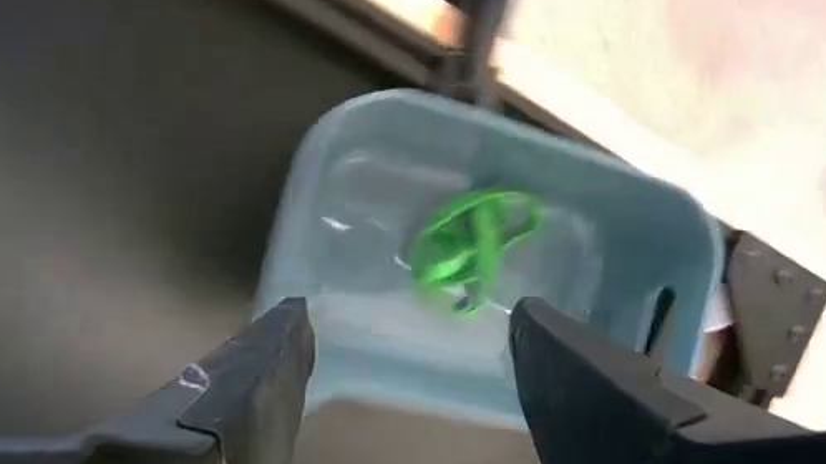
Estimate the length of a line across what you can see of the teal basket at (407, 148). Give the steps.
Real span ~ 11.2 cm
Opposite edges: (454, 416), (528, 127)
Apparent span = sqrt((528 - 454)**2 + (416 - 127)**2) = 298 px
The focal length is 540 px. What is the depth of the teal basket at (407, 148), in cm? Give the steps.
Distance = focal length * real span / apparent span = 540 * 11.2 / 298 = 20.3 cm
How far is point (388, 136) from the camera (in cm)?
21.1
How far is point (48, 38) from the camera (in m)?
0.208
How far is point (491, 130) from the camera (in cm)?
18.9
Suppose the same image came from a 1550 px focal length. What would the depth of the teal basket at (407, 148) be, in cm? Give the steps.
Distance = focal length * real span / apparent span = 1550 * 11.2 / 298 = 58.3 cm
